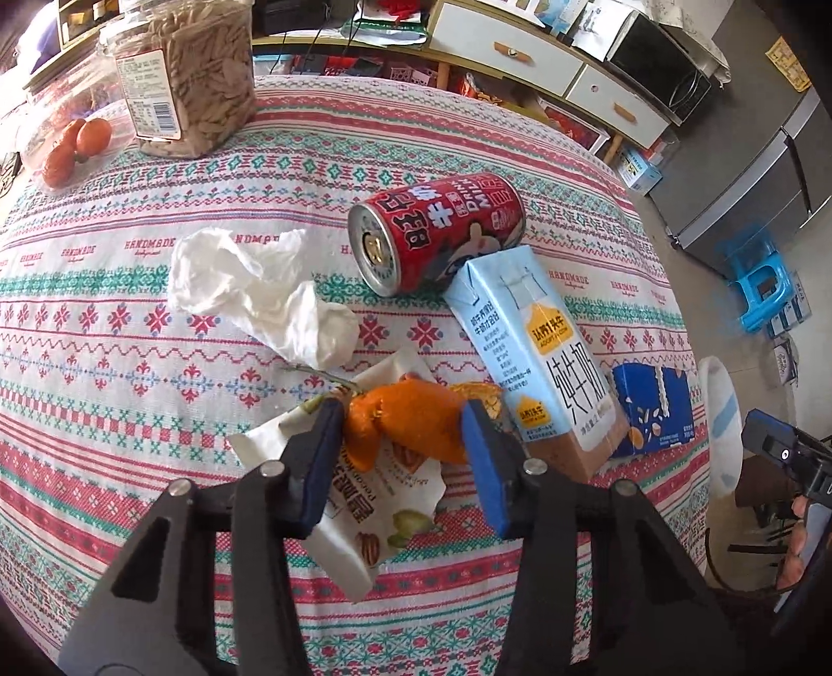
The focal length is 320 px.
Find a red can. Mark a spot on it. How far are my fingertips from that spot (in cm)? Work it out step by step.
Where the fingertips would meet: pixel (401, 411), depth ≈ 13.1 cm
Red can: pixel (438, 234), depth ≈ 13.5 cm
Forward = object depth − fingertip depth = 13.5 − 13.1 = 0.4 cm
Right of the fingertips ≈ 1.6 cm
Down from the fingertips ≈ -7.5 cm
Distance = √(forward² + right² + down²) = √(0.4² + 1.6² + (-7.5)²) = 7.7 cm
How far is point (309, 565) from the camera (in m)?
0.10
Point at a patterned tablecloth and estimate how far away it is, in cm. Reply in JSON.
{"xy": [156, 395], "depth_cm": 11.4}
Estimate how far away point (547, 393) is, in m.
0.12
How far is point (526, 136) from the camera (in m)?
0.29
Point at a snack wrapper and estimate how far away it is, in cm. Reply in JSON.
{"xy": [364, 514], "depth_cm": 11.0}
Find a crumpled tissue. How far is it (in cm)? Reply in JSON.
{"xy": [254, 295], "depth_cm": 11.3}
